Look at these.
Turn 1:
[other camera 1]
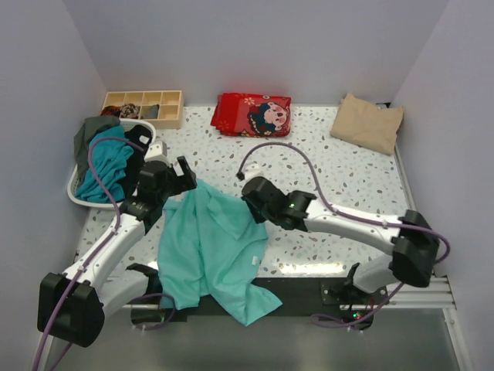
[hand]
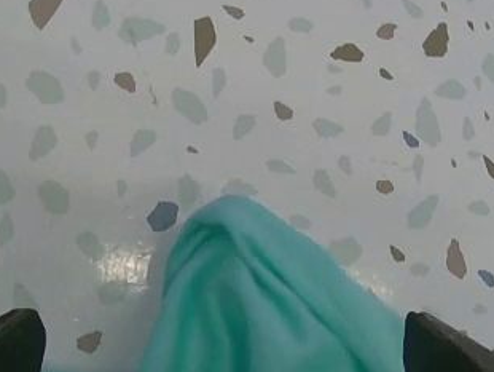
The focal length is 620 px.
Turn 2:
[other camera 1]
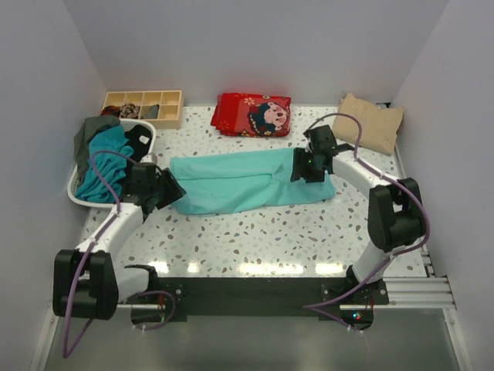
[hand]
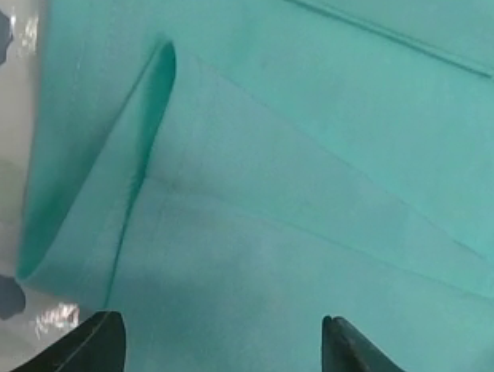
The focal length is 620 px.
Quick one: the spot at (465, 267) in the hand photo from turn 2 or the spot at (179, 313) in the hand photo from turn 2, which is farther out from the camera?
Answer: spot at (465, 267) in the hand photo from turn 2
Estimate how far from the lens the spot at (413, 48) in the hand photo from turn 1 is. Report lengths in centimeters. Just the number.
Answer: 35
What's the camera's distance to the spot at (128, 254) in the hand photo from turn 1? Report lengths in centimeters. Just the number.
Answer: 27
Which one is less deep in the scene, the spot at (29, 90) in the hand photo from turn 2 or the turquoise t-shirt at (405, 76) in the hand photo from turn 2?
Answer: spot at (29, 90) in the hand photo from turn 2
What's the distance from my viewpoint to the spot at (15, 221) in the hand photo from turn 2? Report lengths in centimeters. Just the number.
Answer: 18
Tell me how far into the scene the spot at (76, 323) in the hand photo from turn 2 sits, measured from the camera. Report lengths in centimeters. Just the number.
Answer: 19
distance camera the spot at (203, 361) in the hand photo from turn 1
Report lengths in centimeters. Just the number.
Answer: 24
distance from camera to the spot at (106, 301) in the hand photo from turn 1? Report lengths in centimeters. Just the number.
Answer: 27
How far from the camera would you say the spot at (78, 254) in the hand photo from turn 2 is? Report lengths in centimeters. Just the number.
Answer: 18
